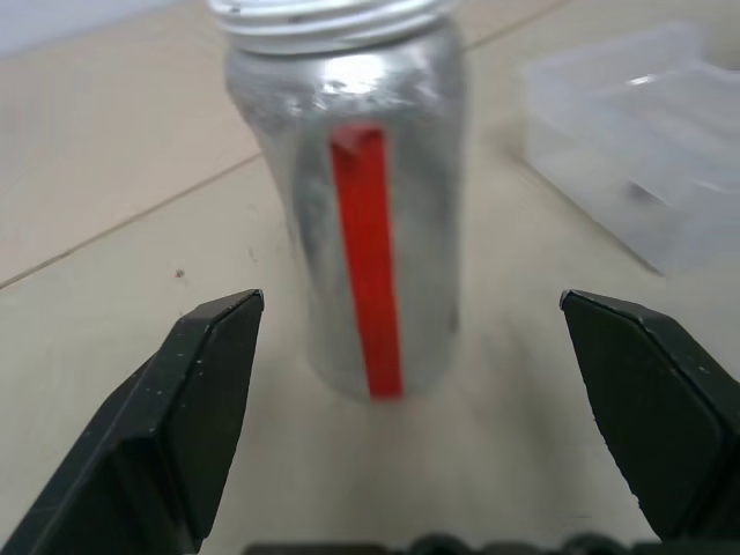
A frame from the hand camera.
The spot at column 693, row 353 to the spot at column 378, row 341, how far? I need it in millimeters. No need to be exact. -> 73
From the camera, how far is the spot at column 429, row 415? I need it in millimeters. No need to be exact. -> 146
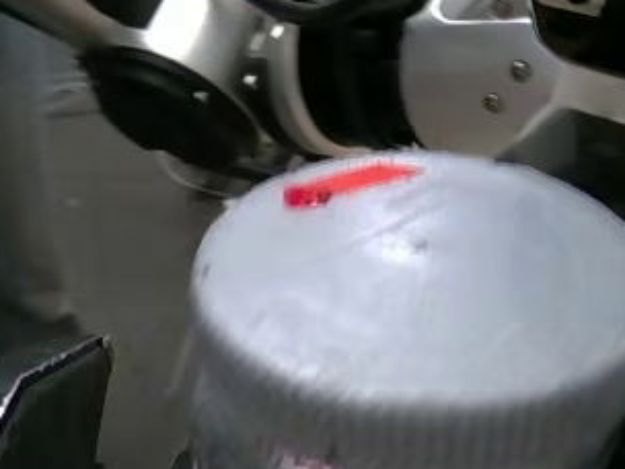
The spot at column 438, row 338 to the spot at column 315, row 451, how far? I need it in millimeters. No need to be exact. -> 16
From the camera, how far is the spot at column 332, row 138? I need it in millimeters. No need to be exact. -> 287
